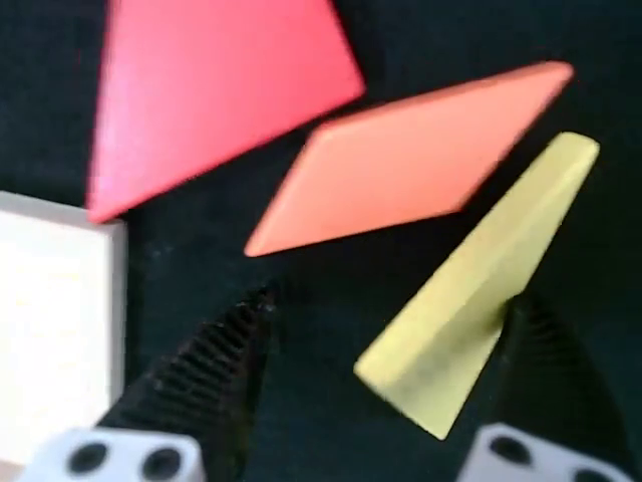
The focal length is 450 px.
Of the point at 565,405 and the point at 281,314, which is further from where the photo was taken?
the point at 281,314

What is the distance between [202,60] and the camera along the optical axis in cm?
8.7

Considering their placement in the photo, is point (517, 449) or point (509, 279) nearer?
point (517, 449)

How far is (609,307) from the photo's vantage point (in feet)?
0.393

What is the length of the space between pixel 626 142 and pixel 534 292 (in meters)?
0.040

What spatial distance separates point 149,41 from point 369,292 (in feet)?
0.252

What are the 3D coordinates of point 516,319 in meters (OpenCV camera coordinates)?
(0.045, 0.019, 0.103)

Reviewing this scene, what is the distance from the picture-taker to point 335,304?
122 mm

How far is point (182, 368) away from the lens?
0.312 ft

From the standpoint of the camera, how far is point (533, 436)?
0.073 m

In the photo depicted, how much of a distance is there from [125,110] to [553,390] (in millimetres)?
97

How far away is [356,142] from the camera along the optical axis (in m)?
0.092

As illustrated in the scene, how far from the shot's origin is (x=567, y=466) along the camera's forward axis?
0.225 ft

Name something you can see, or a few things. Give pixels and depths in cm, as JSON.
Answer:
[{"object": "yellow triangle", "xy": [477, 291], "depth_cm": 9.5}, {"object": "red triangle", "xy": [212, 90], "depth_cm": 9.0}, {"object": "orange parallelogram", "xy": [411, 157], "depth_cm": 9.5}]

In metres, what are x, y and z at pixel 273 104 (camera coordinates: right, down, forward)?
(-0.008, -0.026, 0.091)

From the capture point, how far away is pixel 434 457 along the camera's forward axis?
5.92 inches

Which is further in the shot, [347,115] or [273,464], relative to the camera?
[273,464]
